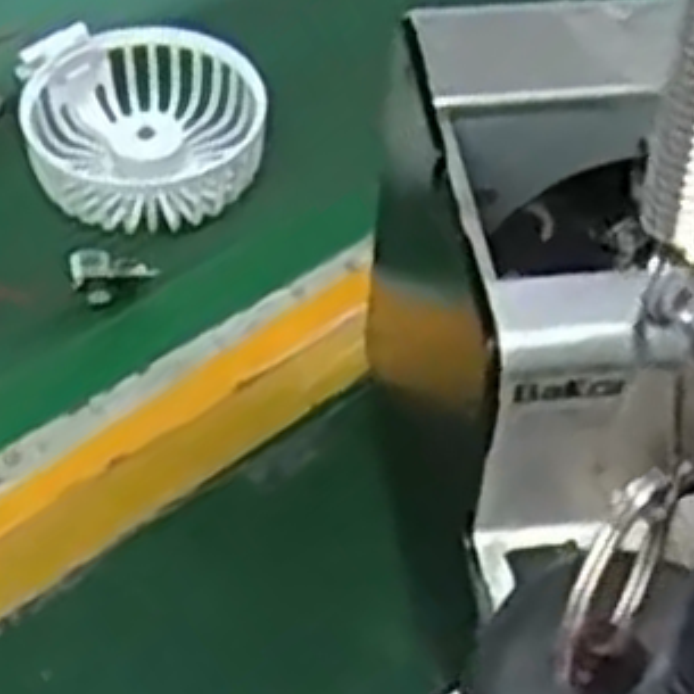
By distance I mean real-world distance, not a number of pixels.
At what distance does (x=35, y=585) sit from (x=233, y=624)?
2.36 inches

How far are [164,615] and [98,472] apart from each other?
5.3 centimetres

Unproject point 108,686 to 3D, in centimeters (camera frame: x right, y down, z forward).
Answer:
(-6.9, 9.7, 45.9)

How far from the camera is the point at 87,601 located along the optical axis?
47.5 centimetres

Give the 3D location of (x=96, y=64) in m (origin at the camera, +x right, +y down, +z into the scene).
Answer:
(-0.095, -0.107, 0.613)

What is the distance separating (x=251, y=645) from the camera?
47.2 centimetres

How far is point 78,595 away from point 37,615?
0.045 ft

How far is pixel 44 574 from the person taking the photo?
47.8 centimetres

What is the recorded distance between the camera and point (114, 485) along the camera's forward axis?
49.8cm

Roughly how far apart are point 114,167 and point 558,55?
22.1 centimetres

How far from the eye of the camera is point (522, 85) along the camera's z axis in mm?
408

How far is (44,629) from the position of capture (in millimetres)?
467

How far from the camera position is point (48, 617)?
1.541 ft

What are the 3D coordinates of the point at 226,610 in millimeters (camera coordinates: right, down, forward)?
(-36, 78, 477)

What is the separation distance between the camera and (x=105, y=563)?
483 mm

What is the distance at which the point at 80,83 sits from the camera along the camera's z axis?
1.997 feet

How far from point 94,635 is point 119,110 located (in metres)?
0.22
